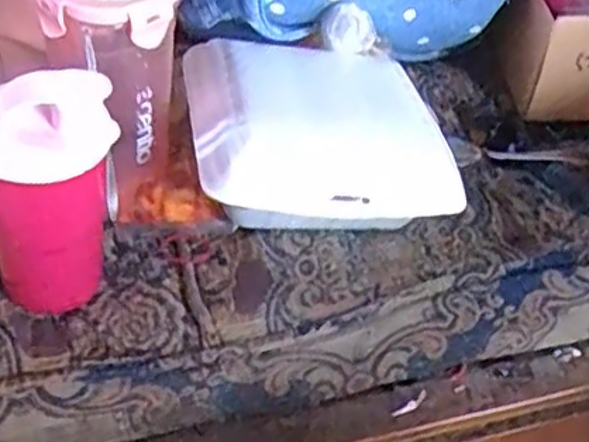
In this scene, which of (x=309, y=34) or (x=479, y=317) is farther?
(x=309, y=34)

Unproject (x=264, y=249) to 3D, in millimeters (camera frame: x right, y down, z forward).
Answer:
(-21, 20, 554)

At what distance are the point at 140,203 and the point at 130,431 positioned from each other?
15.9 cm

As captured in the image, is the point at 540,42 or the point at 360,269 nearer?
the point at 360,269

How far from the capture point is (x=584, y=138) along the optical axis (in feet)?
2.249

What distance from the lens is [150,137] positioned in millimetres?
556

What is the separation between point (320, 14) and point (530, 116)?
21.0 centimetres

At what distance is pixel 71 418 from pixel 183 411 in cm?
6.8

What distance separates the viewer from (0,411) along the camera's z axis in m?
0.475

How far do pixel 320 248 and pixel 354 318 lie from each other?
2.43 inches

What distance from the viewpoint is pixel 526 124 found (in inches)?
27.70

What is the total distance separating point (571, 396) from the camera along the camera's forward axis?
1.852 feet

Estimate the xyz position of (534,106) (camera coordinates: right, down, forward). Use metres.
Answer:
(0.211, -0.101, 0.694)

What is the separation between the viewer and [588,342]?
58.0 cm

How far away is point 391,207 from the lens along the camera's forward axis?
1.748 feet

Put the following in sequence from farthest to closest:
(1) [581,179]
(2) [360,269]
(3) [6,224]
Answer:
(1) [581,179] > (2) [360,269] > (3) [6,224]

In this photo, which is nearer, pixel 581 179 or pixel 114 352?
pixel 114 352

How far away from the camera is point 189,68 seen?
0.614 meters

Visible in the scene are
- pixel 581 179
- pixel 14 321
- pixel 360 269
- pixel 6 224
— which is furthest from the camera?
pixel 581 179

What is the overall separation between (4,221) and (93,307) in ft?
0.307

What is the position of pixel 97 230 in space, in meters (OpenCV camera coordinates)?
(-0.116, 0.006, 0.477)

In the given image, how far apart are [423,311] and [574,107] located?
0.904ft

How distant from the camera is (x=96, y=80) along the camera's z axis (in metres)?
0.445
